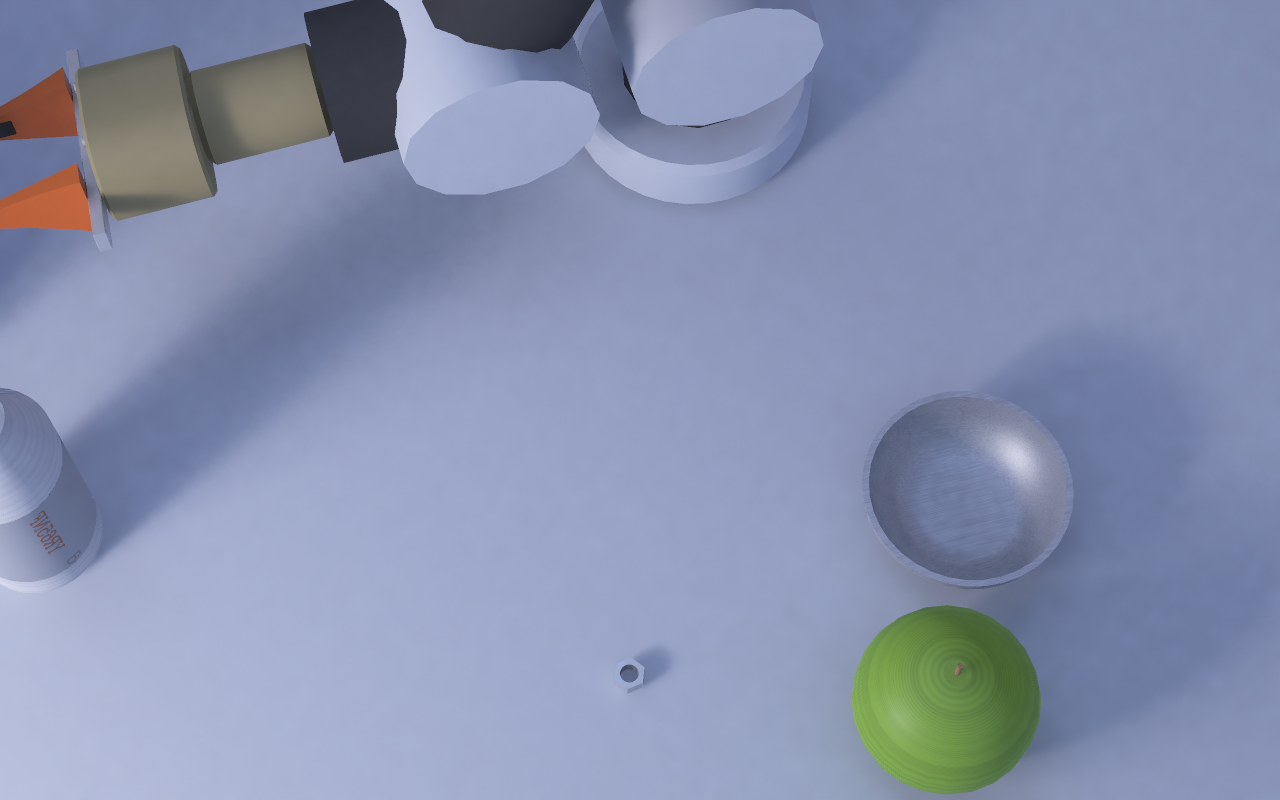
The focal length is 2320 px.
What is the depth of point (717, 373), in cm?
110.5
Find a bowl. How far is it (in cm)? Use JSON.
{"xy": [967, 489], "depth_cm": 107.7}
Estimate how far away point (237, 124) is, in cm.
102.7
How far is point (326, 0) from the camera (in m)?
1.191
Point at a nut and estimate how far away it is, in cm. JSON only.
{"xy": [629, 685], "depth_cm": 103.4}
